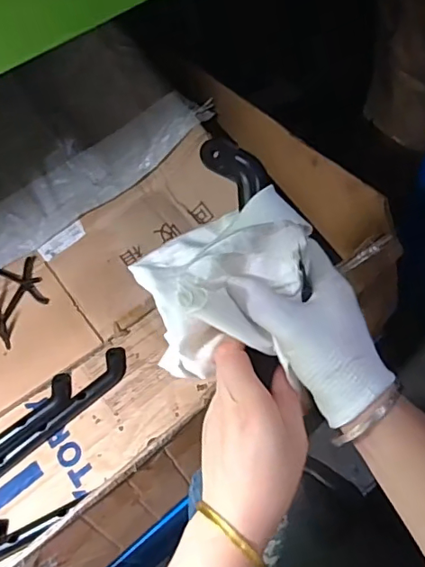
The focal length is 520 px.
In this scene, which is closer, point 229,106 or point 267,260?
point 267,260

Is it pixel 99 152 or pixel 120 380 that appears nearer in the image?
pixel 120 380

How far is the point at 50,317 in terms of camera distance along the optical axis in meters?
0.803

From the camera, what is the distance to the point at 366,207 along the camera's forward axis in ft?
2.298

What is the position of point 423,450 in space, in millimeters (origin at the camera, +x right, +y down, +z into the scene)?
(137, 108, 328)

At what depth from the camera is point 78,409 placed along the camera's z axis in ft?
2.394

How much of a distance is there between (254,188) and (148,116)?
0.556 meters

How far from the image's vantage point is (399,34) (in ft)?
2.901

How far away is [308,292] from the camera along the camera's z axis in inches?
14.19

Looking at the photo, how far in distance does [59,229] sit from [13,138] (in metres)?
0.167

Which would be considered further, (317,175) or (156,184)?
(156,184)

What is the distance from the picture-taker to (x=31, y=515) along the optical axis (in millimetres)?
666

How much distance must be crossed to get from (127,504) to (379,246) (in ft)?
1.397

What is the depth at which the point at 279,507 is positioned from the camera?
0.333m

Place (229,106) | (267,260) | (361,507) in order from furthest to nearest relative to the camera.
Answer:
(229,106) > (361,507) > (267,260)

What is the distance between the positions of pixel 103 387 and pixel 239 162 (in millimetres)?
480

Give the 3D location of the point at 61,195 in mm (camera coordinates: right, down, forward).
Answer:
(-247, -144, 868)

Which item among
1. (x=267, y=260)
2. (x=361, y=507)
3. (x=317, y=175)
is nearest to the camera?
(x=267, y=260)

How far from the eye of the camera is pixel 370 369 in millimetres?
334

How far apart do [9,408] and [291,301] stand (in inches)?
21.79

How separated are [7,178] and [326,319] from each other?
2.276 ft

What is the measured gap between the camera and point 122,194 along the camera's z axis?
86.3 cm

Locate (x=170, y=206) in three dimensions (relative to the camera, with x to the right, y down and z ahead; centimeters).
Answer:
(-6.8, -12.6, 85.8)
